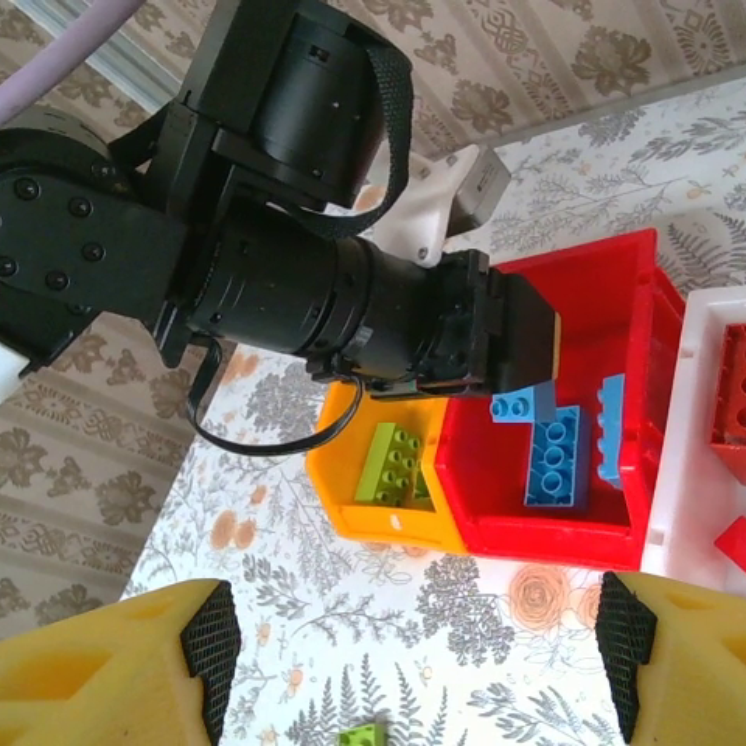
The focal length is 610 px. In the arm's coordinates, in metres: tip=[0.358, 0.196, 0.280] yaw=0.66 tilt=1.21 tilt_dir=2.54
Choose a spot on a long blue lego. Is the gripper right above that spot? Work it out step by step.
Long blue lego: pixel (554, 459)
Going straight down, the gripper lands: right of the image
Offset right in the image ~ -0.077 m
Offset up in the image ~ 0.156 m
Image right, in the arm's axes = (cos(yaw), sin(yaw)) = (cos(0.66), sin(0.66)) = (0.790, 0.613)
Image up, in the arm's axes = (-sin(yaw), cos(yaw)) = (-0.613, 0.790)
Move = offset right * image right + offset up * image up = -0.077 * (0.790, 0.613) + 0.156 * (-0.613, 0.790) = (-0.156, 0.076) m
Goal = tip + move = (0.358, 0.196) + (-0.156, 0.076) = (0.202, 0.272) m
Length of the move = sqrt((-0.156)**2 + 0.076**2) = 0.174 m
Lined up (within 0.02 m)? 0.174 >= 0.02, so no
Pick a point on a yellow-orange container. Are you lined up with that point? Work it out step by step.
Yellow-orange container: pixel (375, 513)
Going straight down, the gripper lands: right of the image
Offset right in the image ~ -0.205 m
Offset up in the image ~ 0.152 m
Image right, in the arm's axes = (cos(yaw), sin(yaw)) = (cos(0.66), sin(0.66)) = (0.790, 0.613)
Image up, in the arm's axes = (-sin(yaw), cos(yaw)) = (-0.613, 0.790)
Move = offset right * image right + offset up * image up = -0.205 * (0.790, 0.613) + 0.152 * (-0.613, 0.790) = (-0.255, -0.006) m
Goal = tip + move = (0.358, 0.196) + (-0.255, -0.006) = (0.103, 0.190) m
Length of the move = sqrt((-0.255)**2 + (-0.006)**2) = 0.255 m
Lined up (within 0.02 m)? 0.255 >= 0.02, so no
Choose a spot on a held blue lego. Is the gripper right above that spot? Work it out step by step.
Held blue lego: pixel (524, 407)
Going straight down, the gripper lands: right of the image
Offset right in the image ~ -0.063 m
Offset up in the image ~ 0.158 m
Image right, in the arm's axes = (cos(yaw), sin(yaw)) = (cos(0.66), sin(0.66)) = (0.790, 0.613)
Image up, in the arm's axes = (-sin(yaw), cos(yaw)) = (-0.613, 0.790)
Move = offset right * image right + offset up * image up = -0.063 * (0.790, 0.613) + 0.158 * (-0.613, 0.790) = (-0.147, 0.086) m
Goal = tip + move = (0.358, 0.196) + (-0.147, 0.086) = (0.211, 0.282) m
Length of the move = sqrt((-0.147)**2 + 0.086**2) = 0.170 m
Lined up (within 0.02 m)? 0.170 >= 0.02, so no
